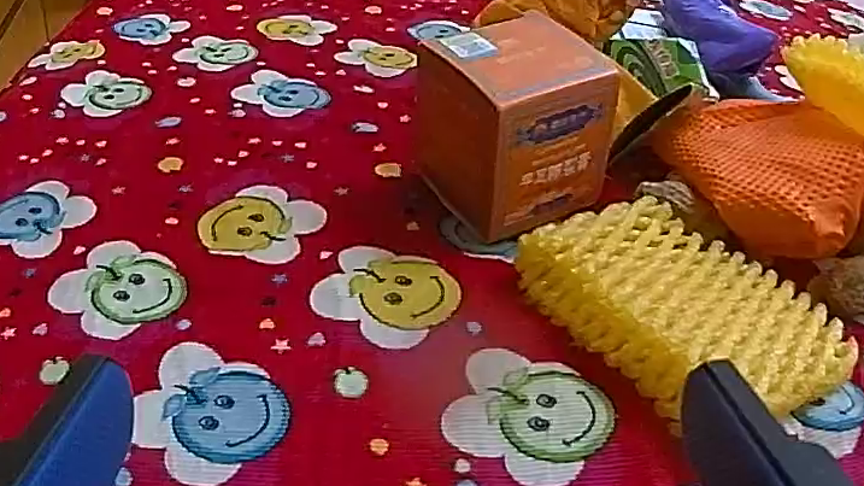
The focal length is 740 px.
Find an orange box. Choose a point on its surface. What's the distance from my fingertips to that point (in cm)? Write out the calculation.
Where the fingertips would meet: pixel (409, 352), depth ~ 13.1 cm
Orange box: pixel (516, 99), depth ~ 19.3 cm
Forward = object depth - fingertip depth = 19.3 - 13.1 = 6.2 cm
Right of the fingertips ~ 2.8 cm
Down from the fingertips ~ -5.0 cm
Straight-line distance = sqrt(forward**2 + right**2 + down**2) = sqrt(6.2**2 + 2.8**2 + (-5.0)**2) = 8.4 cm
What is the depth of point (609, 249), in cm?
18.7
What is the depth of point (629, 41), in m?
0.27
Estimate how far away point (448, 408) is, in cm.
16.2
